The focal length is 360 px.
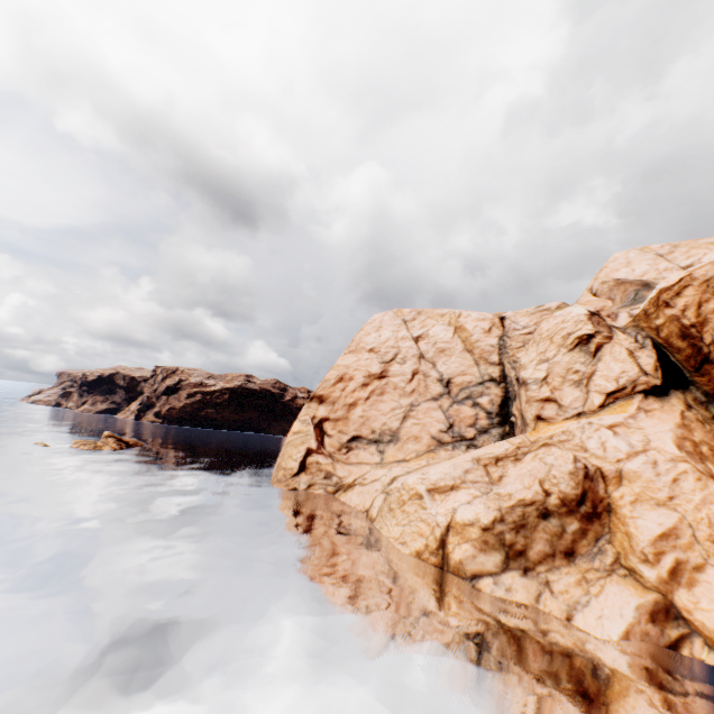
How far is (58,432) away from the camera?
60.1 m

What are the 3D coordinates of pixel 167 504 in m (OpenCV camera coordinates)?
(-15.67, 12.32, 29.73)

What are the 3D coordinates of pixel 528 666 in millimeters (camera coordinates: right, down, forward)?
(7001, 12669, 14657)

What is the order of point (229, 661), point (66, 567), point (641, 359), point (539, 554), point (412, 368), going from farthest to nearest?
point (412, 368) → point (641, 359) → point (539, 554) → point (66, 567) → point (229, 661)

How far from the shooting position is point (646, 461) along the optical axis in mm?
23577

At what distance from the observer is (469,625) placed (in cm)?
1706

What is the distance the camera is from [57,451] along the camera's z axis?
45.2m

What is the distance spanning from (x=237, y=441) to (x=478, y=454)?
57.6 metres

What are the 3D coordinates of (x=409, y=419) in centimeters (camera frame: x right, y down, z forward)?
(713, 860, 4884)

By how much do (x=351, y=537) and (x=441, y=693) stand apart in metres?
14.8

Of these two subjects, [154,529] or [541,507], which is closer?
[541,507]

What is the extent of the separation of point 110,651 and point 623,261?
230ft

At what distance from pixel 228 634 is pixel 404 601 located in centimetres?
886

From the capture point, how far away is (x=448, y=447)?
1759 inches

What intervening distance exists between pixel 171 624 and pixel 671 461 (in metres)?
29.4

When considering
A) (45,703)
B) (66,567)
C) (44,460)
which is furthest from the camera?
(44,460)

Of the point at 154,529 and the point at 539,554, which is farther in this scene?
the point at 154,529

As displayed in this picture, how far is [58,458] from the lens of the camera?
41.5 m

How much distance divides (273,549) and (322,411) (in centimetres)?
2896

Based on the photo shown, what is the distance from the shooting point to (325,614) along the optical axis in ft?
54.4

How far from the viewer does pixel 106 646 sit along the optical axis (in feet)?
42.8

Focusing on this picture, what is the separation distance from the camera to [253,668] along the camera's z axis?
42.1 feet

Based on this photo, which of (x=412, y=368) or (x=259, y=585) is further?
(x=412, y=368)
